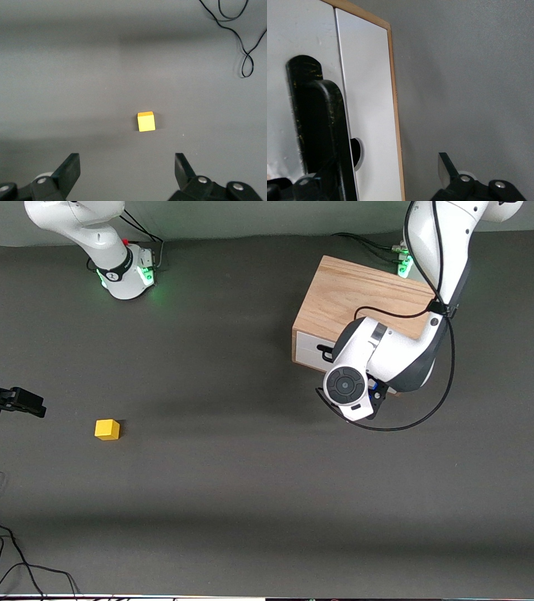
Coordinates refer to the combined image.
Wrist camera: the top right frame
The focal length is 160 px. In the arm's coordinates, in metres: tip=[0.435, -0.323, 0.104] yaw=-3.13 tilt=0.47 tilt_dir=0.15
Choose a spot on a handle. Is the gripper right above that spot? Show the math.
Handle: pixel (314, 125)
Spot straight below the gripper: (426, 130)
Offset right in the picture ≈ -0.044 m
Offset up in the picture ≈ 0.048 m
Picture right, in the arm's axes = (cos(yaw), sin(yaw)) = (cos(-3.13), sin(-3.13)) = (-1.000, -0.012)
Picture up, in the arm's axes = (-sin(yaw), cos(yaw)) = (0.012, -1.000)
Move = offset right · picture right + offset up · picture up = -0.044 · (-1.000, -0.012) + 0.048 · (0.012, -1.000) = (0.045, -0.047) m
Goal = tip + move = (0.435, -0.323) + (0.045, -0.047) = (0.480, -0.370) m
Length of the move = √(0.045² + (-0.047)²) = 0.065 m
Lined up (within 0.02 m)? 0.065 ≥ 0.02, so no
